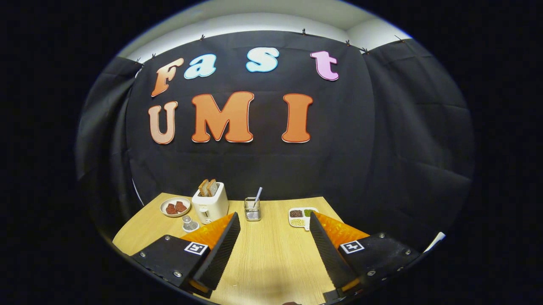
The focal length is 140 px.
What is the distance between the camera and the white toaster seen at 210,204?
Around 19.2 in.

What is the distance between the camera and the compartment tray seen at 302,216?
Around 23.6 in.

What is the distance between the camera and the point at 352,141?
Around 29.7 in.

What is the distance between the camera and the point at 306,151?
Around 29.7 in.

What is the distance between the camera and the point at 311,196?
Around 32.5 in.

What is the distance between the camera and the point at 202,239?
Around 3.2 in.

